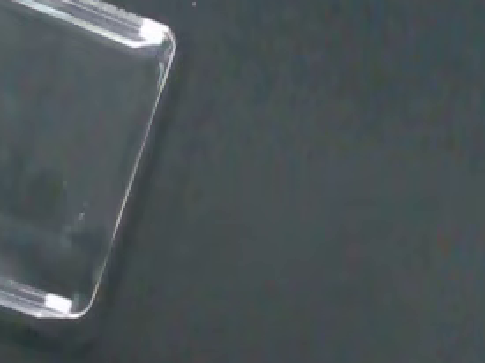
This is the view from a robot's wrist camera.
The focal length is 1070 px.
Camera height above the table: 282 millimeters
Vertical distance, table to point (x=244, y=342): 0 millimeters
